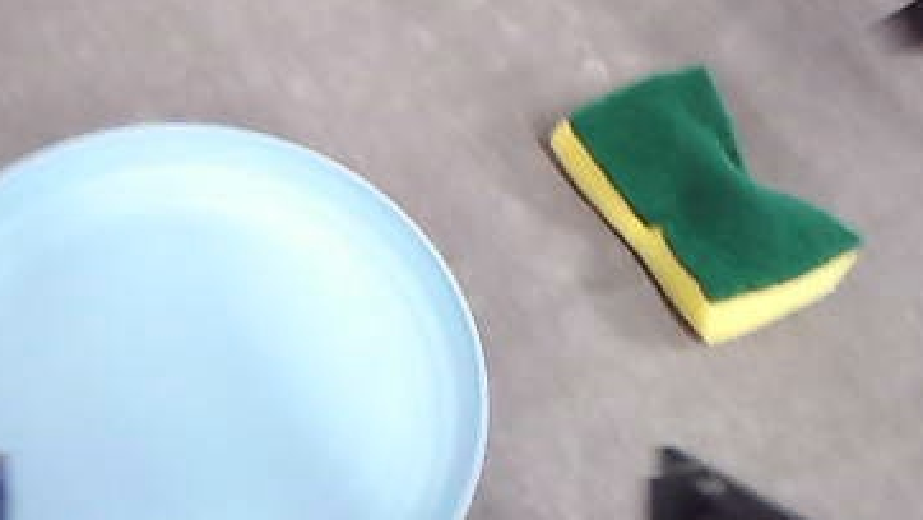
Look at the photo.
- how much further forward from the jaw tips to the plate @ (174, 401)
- Around 235 millimetres to go.
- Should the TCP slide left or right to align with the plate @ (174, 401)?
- Looks like left.
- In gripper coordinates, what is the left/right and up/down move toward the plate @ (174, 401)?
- Go 52 millimetres left and 111 millimetres down.
